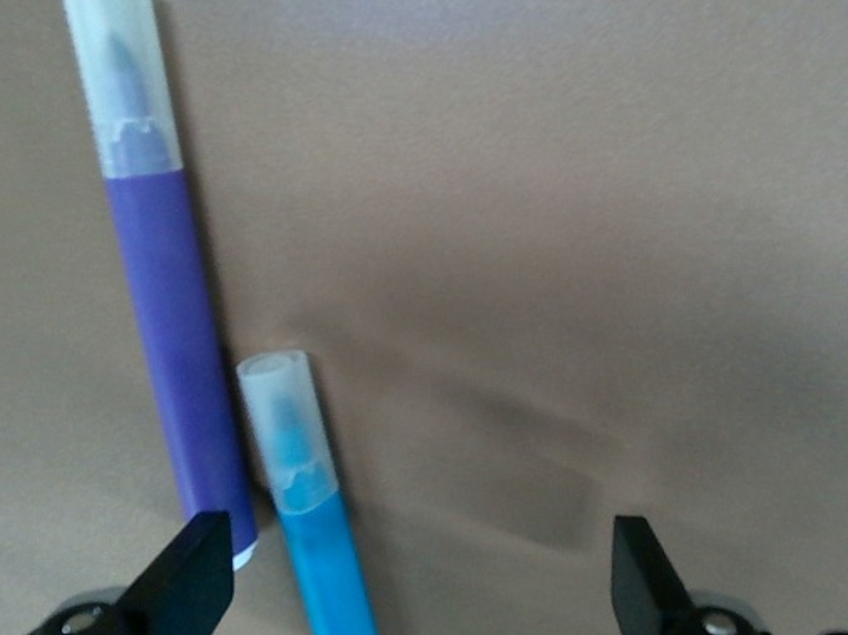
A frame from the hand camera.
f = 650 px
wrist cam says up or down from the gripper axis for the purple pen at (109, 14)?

From the wrist cam's viewpoint, getting the tool on the purple pen means going up.

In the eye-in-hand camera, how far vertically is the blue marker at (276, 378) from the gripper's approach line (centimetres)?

The up/down offset of the blue marker at (276, 378) from the tool axis, in the tool frame, is 4.4 centimetres up.

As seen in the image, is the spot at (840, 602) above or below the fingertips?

The spot at (840, 602) appears below the fingertips in the image.

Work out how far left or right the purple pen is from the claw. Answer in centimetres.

Measured sideways from the fingers, the position of the purple pen is 5.8 centimetres left.

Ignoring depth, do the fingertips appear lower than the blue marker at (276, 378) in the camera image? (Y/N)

Y.

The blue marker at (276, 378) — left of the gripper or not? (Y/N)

Y

